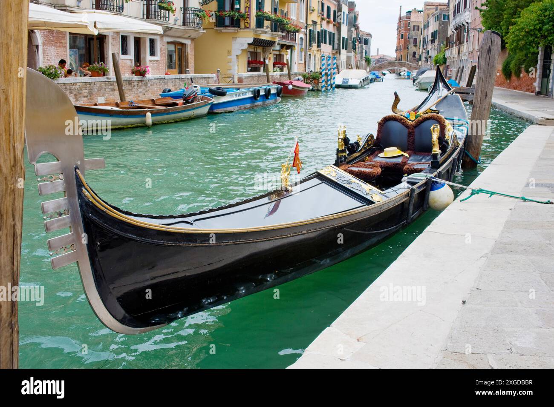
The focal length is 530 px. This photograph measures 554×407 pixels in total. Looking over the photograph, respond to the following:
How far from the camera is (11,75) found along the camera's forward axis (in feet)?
6.22

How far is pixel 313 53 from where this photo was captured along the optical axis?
38.1 meters

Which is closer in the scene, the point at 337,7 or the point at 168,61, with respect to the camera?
the point at 168,61

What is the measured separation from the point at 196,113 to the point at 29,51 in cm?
437

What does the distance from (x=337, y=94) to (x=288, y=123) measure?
14548 millimetres

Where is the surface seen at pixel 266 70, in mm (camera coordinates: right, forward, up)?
(-476, 23375, 5832)

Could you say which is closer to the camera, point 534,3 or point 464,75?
point 534,3

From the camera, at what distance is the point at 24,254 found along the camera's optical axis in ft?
15.1

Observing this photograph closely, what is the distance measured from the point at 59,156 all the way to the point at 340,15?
48.4 metres

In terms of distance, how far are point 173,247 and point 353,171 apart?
2820mm

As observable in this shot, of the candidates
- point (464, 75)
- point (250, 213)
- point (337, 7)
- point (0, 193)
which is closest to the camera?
point (0, 193)

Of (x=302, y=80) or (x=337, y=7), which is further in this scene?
(x=337, y=7)

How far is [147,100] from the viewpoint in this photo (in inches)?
556

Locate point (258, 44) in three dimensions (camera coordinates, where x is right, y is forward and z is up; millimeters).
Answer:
(-868, 24984, 7450)

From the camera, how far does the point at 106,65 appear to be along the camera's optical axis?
611 inches

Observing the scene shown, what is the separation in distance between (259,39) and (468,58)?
60.9 ft

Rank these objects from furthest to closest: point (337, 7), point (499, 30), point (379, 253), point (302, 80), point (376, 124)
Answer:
point (337, 7)
point (302, 80)
point (499, 30)
point (376, 124)
point (379, 253)

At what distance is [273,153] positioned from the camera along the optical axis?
32.5 feet

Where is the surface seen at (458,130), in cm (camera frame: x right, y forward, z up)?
(277, 814, 111)

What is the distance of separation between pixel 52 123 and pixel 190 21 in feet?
62.2

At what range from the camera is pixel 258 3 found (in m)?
24.9

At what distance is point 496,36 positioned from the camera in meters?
7.97

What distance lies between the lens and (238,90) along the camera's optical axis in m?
17.5
